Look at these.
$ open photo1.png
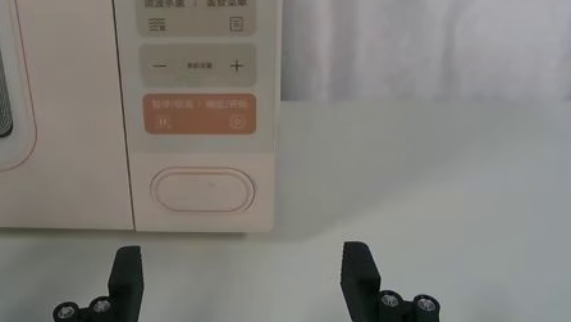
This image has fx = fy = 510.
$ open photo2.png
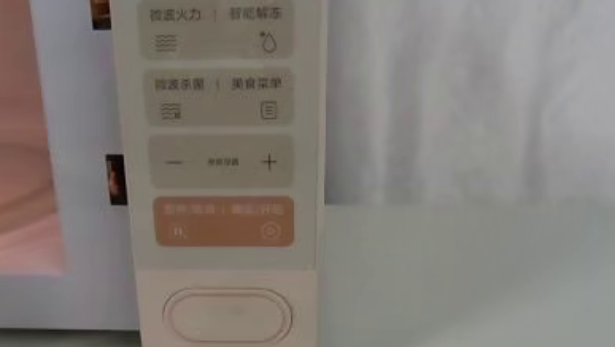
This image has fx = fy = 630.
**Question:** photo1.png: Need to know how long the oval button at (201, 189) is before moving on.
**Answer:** Probably 5.7 centimeters.

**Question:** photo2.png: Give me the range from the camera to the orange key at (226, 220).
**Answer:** About 26.4 centimeters.

